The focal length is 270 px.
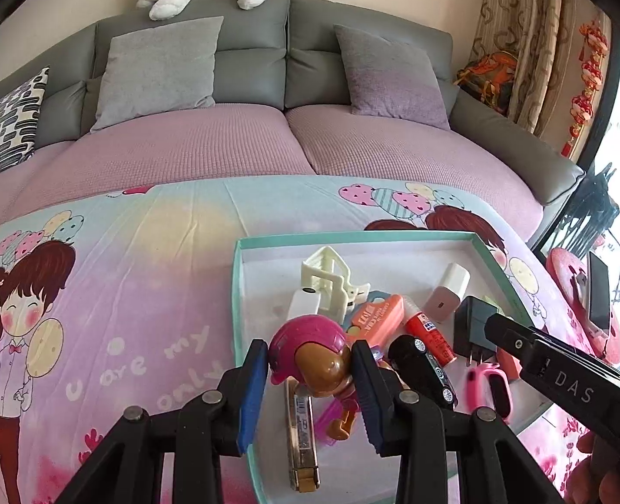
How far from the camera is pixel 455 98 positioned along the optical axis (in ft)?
3.104

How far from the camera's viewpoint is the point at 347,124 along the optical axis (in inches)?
25.30

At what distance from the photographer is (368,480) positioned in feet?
0.425

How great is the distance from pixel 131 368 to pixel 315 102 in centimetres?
93.1

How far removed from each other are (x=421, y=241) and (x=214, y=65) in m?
0.852

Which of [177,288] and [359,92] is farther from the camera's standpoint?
[359,92]

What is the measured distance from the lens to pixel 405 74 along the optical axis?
731 mm

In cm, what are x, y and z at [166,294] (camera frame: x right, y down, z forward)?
(-13.4, 3.7, 22.1)

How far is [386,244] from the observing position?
28.1cm

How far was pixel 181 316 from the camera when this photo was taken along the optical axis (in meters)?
0.208

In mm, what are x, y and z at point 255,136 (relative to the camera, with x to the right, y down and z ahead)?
(-115, -252, 532)

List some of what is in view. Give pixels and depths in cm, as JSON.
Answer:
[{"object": "gold lighter", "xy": [301, 432], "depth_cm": 13.7}, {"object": "shallow teal-rimmed tray", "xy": [236, 309], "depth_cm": 19.4}, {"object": "pink helmet", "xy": [309, 348], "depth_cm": 10.4}]

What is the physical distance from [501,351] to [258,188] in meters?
0.350

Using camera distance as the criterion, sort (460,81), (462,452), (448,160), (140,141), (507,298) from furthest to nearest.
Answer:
(460,81), (448,160), (140,141), (507,298), (462,452)

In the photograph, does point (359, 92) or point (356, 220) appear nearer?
point (356, 220)

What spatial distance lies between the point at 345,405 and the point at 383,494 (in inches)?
3.80

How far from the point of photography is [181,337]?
19.6cm

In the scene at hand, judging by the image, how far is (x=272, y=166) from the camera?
17.76 inches
